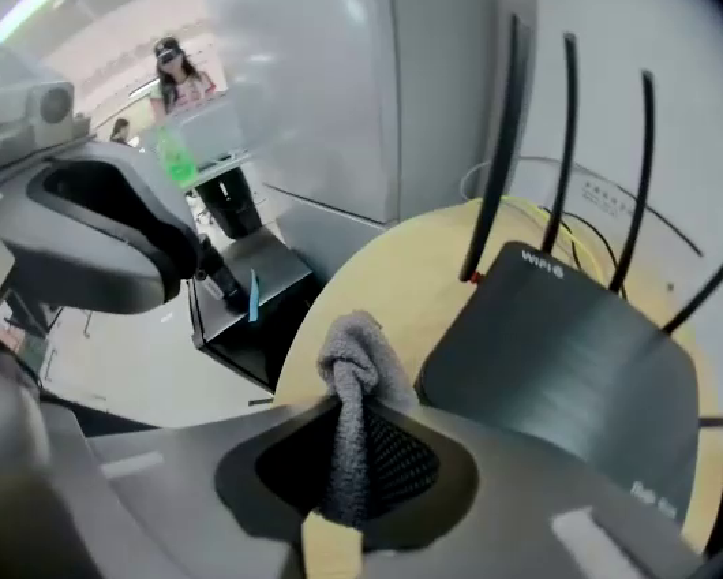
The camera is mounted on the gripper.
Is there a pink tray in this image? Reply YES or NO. NO
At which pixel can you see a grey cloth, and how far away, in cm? column 349, row 388, 10 centimeters
